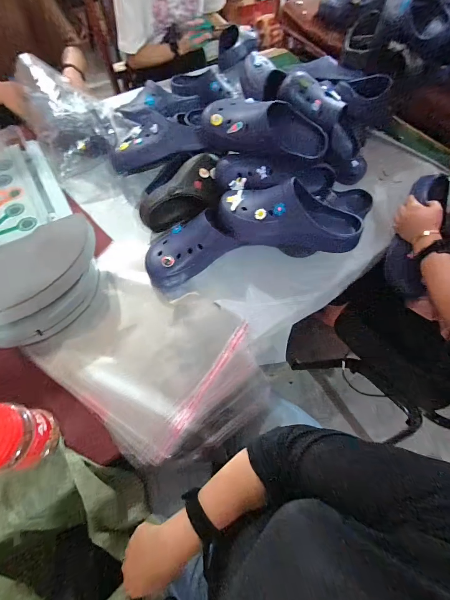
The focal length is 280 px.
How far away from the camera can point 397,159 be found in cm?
77.9

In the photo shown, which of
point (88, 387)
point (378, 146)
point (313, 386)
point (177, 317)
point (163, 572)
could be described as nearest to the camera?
point (163, 572)

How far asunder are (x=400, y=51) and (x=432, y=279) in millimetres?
676

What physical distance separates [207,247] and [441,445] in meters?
1.195

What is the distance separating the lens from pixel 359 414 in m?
1.139

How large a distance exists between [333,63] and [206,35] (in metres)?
0.437

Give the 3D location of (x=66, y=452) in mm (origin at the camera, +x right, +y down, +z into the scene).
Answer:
(-264, 254, 458)

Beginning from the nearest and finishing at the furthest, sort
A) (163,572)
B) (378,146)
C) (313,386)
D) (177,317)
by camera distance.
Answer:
(163,572) < (177,317) < (378,146) < (313,386)

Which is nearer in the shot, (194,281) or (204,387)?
(204,387)

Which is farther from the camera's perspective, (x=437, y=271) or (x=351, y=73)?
(x=351, y=73)

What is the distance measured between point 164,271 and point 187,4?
1.003m

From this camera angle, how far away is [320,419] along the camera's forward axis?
43.80 inches

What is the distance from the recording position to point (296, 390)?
115.1 cm

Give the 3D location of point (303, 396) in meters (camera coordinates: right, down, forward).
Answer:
(0.327, 0.398, 1.142)

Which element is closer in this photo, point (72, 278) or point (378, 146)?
point (72, 278)

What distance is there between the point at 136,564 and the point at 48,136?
0.889 metres

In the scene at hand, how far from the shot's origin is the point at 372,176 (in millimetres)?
784

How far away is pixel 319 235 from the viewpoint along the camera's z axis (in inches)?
21.96

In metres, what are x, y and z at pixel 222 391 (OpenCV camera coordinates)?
(-0.005, 0.175, 0.530)

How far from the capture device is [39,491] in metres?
0.437

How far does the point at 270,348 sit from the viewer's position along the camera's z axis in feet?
2.805

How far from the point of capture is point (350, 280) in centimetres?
67.6

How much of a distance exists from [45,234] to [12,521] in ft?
1.574
